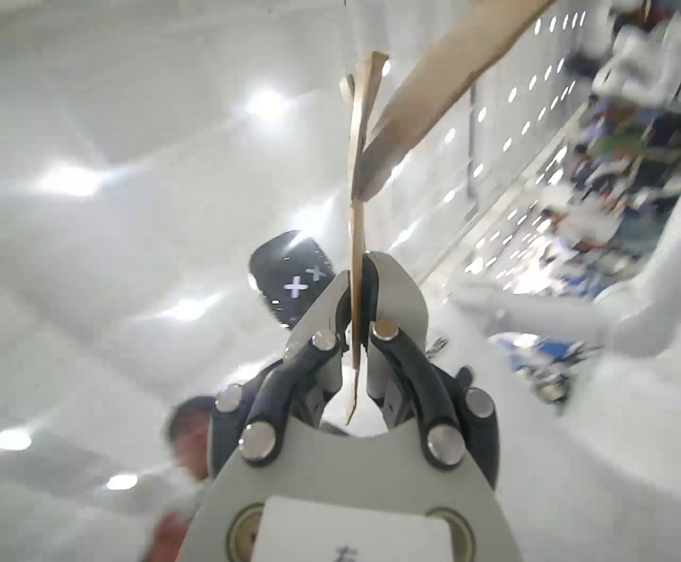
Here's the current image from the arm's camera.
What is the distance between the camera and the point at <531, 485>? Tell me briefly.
In camera coordinates, the point at <531, 485> has a depth of 0.265 m.
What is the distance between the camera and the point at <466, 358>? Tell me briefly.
In camera coordinates, the point at <466, 358> has a depth of 0.344 m.
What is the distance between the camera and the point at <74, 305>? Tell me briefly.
In camera coordinates, the point at <74, 305> has a depth of 2.431 m.
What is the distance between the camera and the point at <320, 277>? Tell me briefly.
In camera coordinates, the point at <320, 277> has a depth of 0.505 m.
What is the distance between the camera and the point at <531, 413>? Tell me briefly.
In camera coordinates, the point at <531, 413> has a depth of 0.306 m.
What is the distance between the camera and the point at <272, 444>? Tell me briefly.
In camera coordinates, the point at <272, 444> has a depth of 0.055 m.
